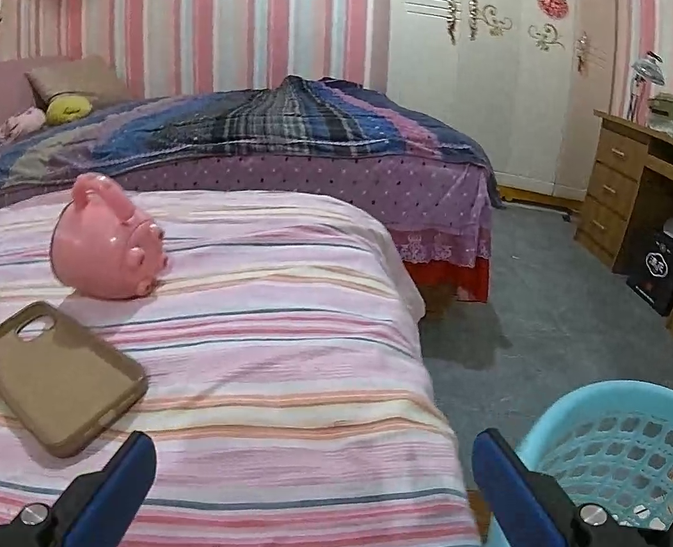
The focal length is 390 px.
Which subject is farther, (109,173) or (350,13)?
(350,13)

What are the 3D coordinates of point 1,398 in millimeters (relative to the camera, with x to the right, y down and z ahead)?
(-202, 69, 165)

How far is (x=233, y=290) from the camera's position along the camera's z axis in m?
0.270

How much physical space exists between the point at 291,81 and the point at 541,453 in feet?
8.796

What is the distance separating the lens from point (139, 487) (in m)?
0.085

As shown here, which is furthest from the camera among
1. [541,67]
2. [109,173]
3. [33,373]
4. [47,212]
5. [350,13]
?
[350,13]

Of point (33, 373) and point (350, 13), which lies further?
point (350, 13)

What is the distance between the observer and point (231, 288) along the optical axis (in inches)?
10.72

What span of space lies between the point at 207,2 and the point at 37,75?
4.042 feet

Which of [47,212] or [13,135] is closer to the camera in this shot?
[47,212]

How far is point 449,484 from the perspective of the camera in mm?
156

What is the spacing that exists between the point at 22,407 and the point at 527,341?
3.874ft

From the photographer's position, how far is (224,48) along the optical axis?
7.698 feet

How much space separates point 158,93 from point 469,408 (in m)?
2.779

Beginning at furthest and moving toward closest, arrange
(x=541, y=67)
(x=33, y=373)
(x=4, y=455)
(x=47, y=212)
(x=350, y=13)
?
(x=350, y=13) > (x=541, y=67) > (x=47, y=212) > (x=33, y=373) > (x=4, y=455)

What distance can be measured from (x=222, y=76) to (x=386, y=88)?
3.927ft

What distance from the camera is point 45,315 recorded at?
0.772ft

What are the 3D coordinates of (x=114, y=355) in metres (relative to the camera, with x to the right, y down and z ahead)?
(-0.130, 0.046, 0.202)

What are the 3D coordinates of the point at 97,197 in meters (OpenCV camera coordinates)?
(-0.168, -0.059, 0.241)

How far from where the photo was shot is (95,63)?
7.069ft

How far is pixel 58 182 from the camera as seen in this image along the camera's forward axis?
77.0 centimetres

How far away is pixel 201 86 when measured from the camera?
2.463 meters

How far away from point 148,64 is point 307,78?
115.8 centimetres
